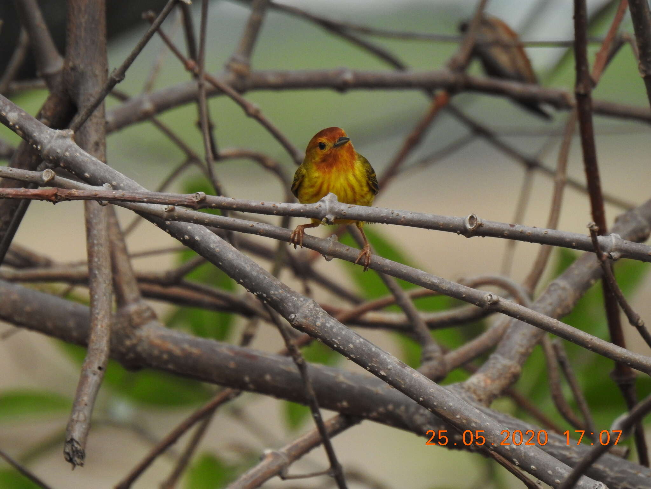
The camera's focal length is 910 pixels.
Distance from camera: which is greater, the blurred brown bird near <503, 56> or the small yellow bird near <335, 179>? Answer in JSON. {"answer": "blurred brown bird"}
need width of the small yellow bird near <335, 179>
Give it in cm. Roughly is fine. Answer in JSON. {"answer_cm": 4}
